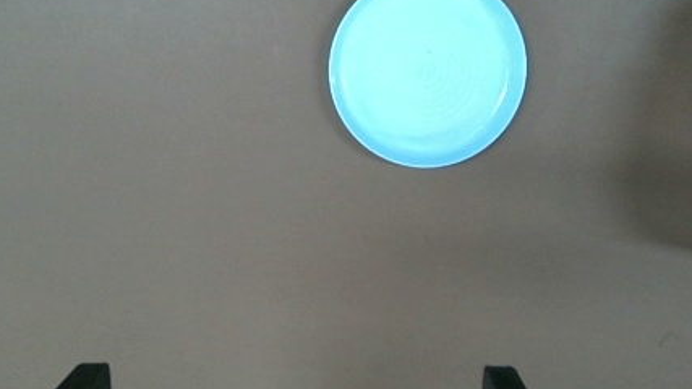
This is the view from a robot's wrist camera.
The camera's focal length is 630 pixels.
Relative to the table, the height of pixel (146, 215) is 0 centimeters.
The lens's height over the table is 62 centimeters.
